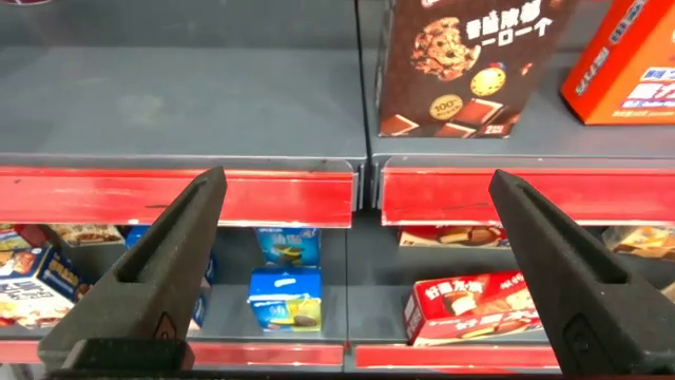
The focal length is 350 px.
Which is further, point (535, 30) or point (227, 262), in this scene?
point (227, 262)

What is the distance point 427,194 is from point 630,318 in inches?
6.41

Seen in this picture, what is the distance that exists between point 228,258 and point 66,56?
40.6 centimetres

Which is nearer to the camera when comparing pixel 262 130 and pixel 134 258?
pixel 134 258

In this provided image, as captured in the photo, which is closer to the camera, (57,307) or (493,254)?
(57,307)

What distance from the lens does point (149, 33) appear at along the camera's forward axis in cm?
33.9

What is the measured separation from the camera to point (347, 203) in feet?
0.77

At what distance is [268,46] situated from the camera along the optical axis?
32.1 cm

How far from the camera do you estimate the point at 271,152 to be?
0.757ft

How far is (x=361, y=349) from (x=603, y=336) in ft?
1.74

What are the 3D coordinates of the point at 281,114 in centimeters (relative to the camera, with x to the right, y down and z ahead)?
(-4.1, -5.6, 25.7)

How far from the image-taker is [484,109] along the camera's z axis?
21.5 cm

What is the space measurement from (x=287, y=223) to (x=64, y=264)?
0.46m

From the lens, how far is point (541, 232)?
0.09 meters

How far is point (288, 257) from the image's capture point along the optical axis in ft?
1.92

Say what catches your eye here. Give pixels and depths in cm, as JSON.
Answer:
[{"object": "brown cookie box", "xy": [468, 63], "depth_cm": 19.2}]

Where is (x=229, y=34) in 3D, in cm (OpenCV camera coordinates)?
(-10.6, -15.3, 33.8)

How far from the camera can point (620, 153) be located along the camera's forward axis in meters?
0.22
